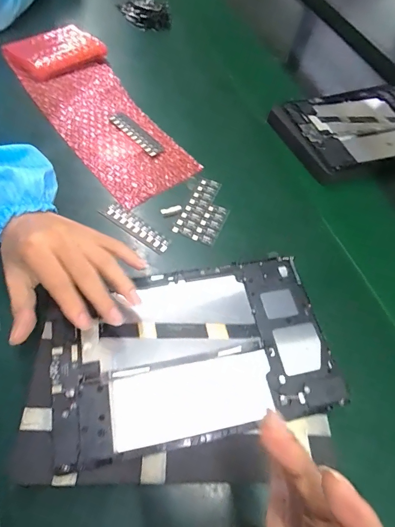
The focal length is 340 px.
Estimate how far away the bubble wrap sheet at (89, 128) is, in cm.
47.7
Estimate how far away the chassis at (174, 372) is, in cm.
29.8
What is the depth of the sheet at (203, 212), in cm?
40.4
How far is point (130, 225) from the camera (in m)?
0.381
